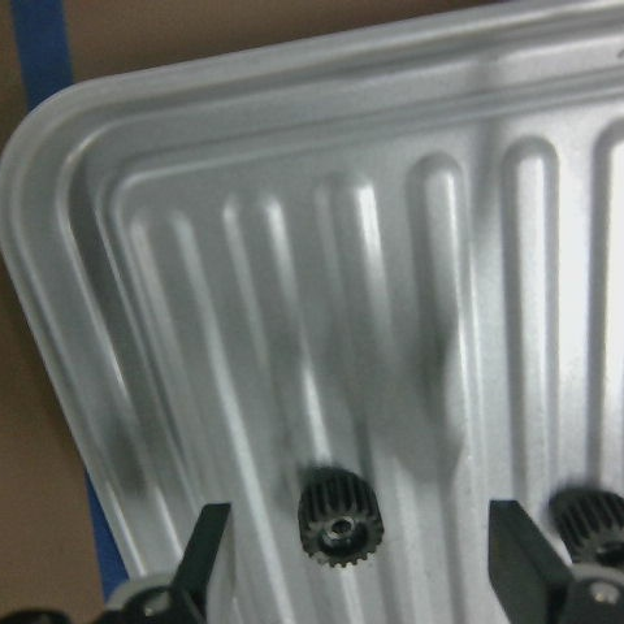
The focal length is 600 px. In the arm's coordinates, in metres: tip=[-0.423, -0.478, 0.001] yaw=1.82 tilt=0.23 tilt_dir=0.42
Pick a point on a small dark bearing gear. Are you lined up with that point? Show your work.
Small dark bearing gear: at (339, 519)
Spot straight below the gripper: (359, 529)
Error right in the image ≈ -0.006 m
Error up in the image ≈ 0.007 m
Image right, in the arm's axes = (cos(yaw), sin(yaw)) = (cos(1.82), sin(1.82)) = (-0.247, 0.969)
Image up, in the arm's axes = (-sin(yaw), cos(yaw)) = (-0.969, -0.247)
Move = error right × image right + error up × image up = -0.006 × (-0.247, 0.969) + 0.007 × (-0.969, -0.247) = (-0.005, -0.008) m
Goal = tip + move = (-0.423, -0.478) + (-0.005, -0.008) = (-0.428, -0.486) m
Distance to move = √((-0.005)² + (-0.008)²) = 0.009 m
Lined up (within 0.02 m)? 0.009 < 0.02, so yes
